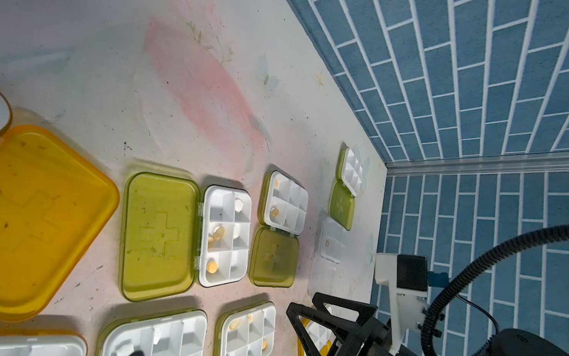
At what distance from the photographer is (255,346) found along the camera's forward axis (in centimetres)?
29.5

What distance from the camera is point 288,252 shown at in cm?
36.0

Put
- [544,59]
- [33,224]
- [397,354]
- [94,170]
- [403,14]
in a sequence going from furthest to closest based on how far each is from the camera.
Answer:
[544,59] > [403,14] > [397,354] > [94,170] > [33,224]

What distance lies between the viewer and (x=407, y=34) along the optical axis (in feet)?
1.472

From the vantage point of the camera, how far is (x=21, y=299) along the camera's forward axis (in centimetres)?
13.4

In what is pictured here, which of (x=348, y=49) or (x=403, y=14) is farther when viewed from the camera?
(x=348, y=49)

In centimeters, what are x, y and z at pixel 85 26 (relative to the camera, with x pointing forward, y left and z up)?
(17.4, 13.9, 9.8)

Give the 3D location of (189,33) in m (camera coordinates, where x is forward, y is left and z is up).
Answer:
(0.246, 0.091, 0.126)

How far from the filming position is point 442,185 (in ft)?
2.599

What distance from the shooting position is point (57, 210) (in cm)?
15.2

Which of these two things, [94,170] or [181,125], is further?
[181,125]

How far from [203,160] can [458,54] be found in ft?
1.485

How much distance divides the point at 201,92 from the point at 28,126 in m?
0.142

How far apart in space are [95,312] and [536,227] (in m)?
0.881

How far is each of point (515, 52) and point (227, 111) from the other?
45.8 cm

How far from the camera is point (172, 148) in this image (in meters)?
0.224

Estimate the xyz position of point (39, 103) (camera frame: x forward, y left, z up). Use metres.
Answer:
(0.150, 0.155, 0.044)

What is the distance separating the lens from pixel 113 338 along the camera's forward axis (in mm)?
168

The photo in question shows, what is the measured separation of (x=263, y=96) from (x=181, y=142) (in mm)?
137

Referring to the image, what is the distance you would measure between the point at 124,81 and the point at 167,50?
5.1 cm

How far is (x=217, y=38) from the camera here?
10.78 inches

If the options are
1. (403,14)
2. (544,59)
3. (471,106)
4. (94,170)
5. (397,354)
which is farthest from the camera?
(471,106)

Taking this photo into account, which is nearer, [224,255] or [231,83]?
[224,255]
